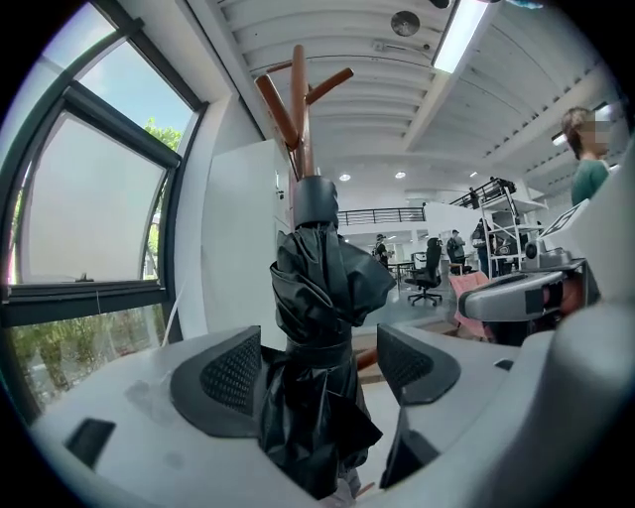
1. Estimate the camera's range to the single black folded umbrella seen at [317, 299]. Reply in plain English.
The single black folded umbrella seen at [317, 299] appears at a camera distance of 8.5 centimetres.
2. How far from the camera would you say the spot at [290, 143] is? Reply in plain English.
From where the picture was taken, the spot at [290, 143] is about 15.4 centimetres away.
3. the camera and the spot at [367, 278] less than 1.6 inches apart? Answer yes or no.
no
